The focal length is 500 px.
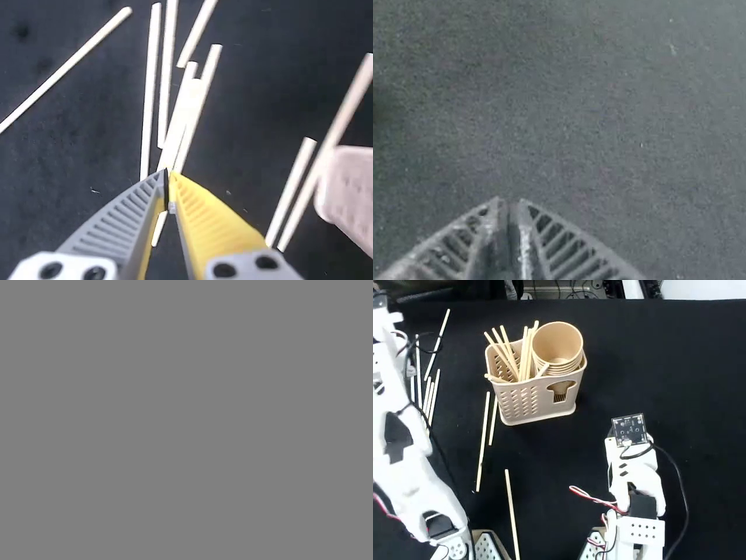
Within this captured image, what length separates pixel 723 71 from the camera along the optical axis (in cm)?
29.1

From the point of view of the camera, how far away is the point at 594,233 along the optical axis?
0.678 feet

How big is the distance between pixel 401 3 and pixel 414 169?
0.092m

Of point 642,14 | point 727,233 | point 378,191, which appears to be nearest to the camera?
point 378,191

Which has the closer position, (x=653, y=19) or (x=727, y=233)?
(x=727, y=233)

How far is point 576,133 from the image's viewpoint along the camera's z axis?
9.18 inches

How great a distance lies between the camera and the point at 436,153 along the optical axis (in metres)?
0.205

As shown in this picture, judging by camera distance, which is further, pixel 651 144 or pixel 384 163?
pixel 651 144

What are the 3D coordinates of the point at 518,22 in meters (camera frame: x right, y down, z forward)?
(-0.021, -0.061, 0.261)

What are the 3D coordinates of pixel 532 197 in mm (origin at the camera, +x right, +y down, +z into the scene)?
(-11, 24, 207)

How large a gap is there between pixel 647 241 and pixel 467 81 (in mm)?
107

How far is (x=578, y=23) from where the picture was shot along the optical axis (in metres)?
0.275

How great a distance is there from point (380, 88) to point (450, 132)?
0.036 metres

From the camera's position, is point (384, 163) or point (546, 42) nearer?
point (384, 163)

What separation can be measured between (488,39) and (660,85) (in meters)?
0.094

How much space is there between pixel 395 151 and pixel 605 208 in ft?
0.294

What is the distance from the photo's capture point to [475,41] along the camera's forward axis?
0.244 m

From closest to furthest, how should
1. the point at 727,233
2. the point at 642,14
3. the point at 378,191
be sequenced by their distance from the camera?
1. the point at 378,191
2. the point at 727,233
3. the point at 642,14

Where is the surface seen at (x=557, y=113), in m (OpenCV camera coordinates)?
(-0.001, -0.013, 0.236)

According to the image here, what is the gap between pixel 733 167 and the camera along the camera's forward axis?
0.827 feet

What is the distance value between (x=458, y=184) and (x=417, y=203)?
18 millimetres

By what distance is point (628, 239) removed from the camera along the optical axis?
21.1 centimetres

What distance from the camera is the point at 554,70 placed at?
250 millimetres
